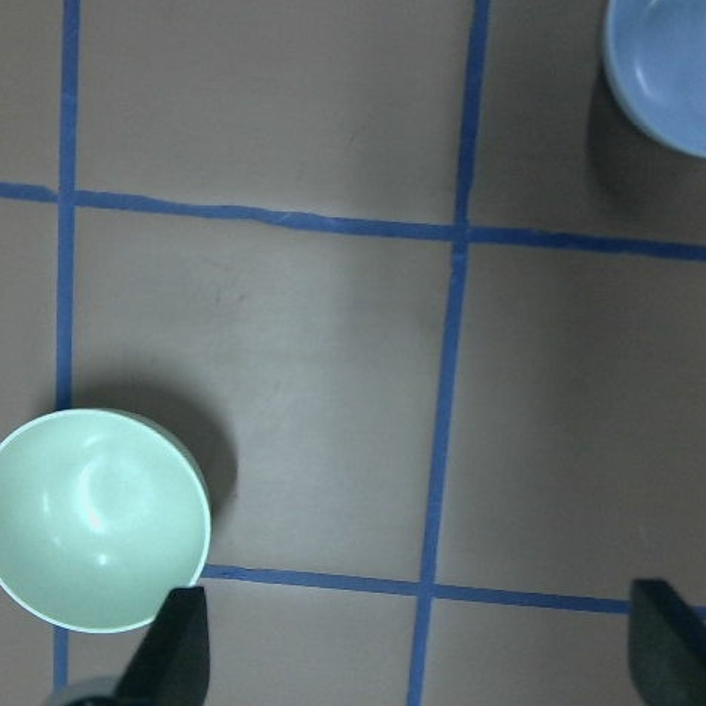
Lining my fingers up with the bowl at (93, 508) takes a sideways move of 18.7 centimetres to the left.
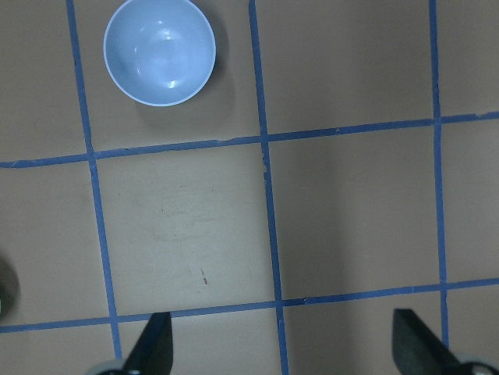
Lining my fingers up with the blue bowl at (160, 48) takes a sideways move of 13.6 centimetres to the left.
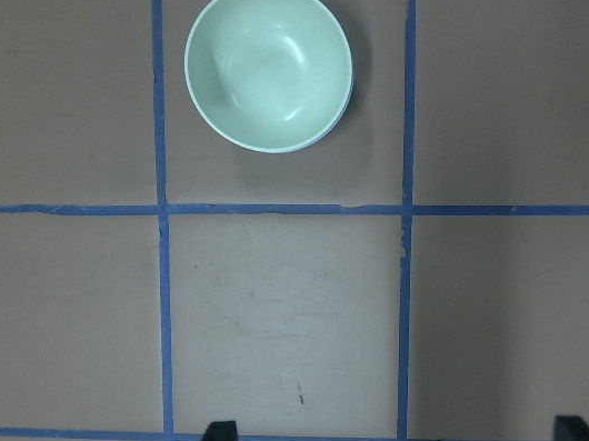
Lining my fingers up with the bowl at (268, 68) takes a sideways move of 9.4 centimetres to the left.
